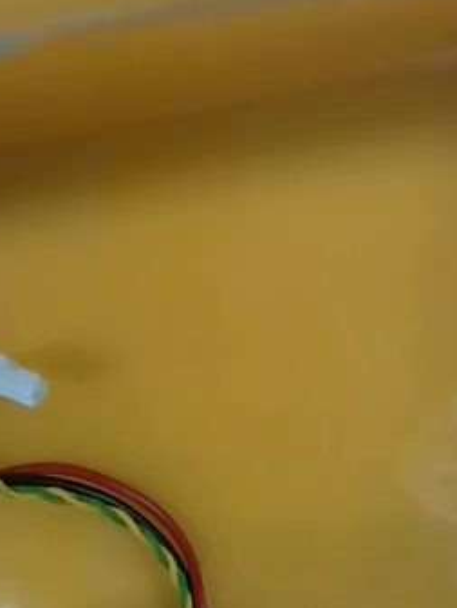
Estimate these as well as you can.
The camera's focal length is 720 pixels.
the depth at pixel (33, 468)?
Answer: 112 mm or so.
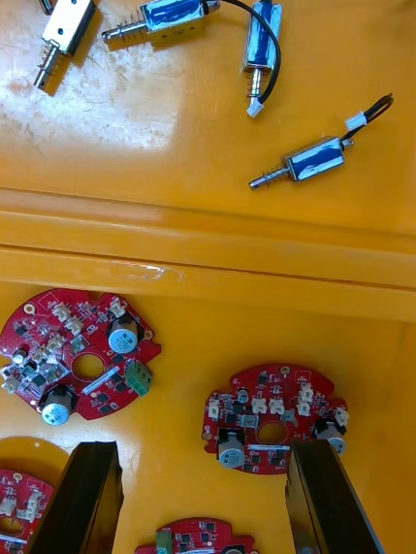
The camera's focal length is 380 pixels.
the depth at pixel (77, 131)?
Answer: 211 mm or so.
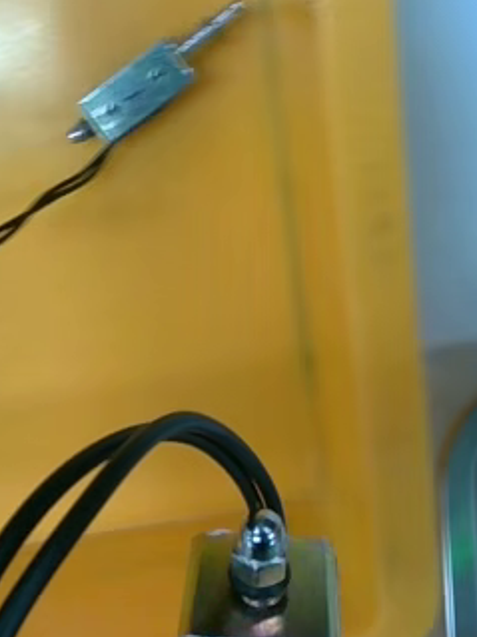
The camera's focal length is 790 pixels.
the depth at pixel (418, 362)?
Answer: 186 mm or so.
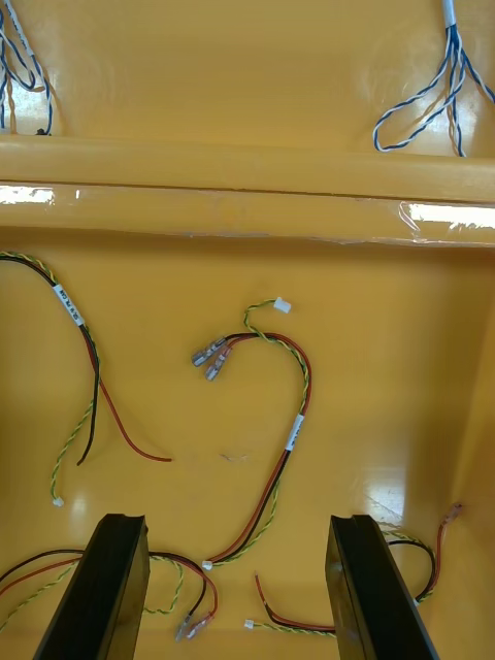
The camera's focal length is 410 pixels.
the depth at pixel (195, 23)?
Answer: 186 mm or so.
